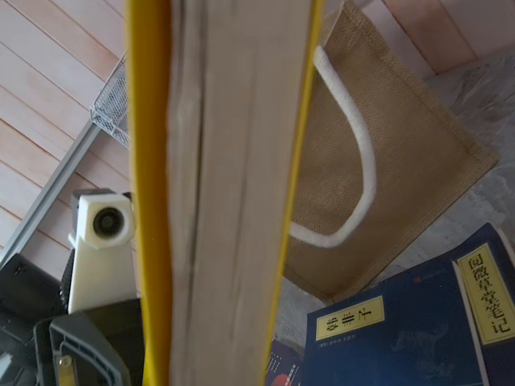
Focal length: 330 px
Query: Of the yellow label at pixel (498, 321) and the navy book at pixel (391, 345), which is smaller once you account for perspective?
Result: The yellow label.
Query: What displacement of the yellow label at pixel (498, 321), in camera-frame left/right, up/down and forward/back, would make it coincide with the navy book at pixel (391, 345)?
Result: Left by 59 mm, down by 36 mm, forward by 56 mm.
